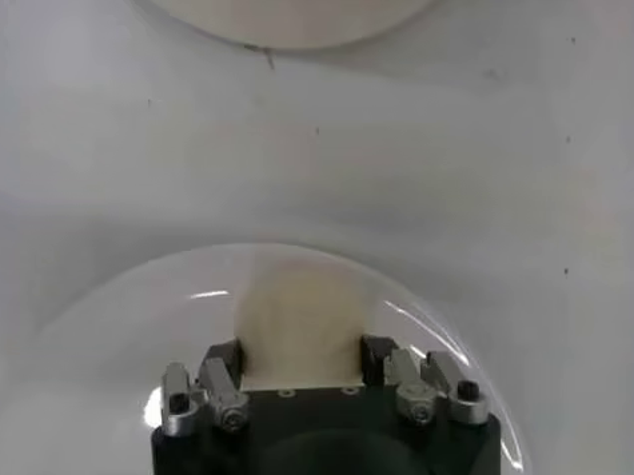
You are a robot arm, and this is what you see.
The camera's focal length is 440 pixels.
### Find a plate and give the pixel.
(91, 380)

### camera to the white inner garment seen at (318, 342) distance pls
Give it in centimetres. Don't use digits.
No white inner garment visible.

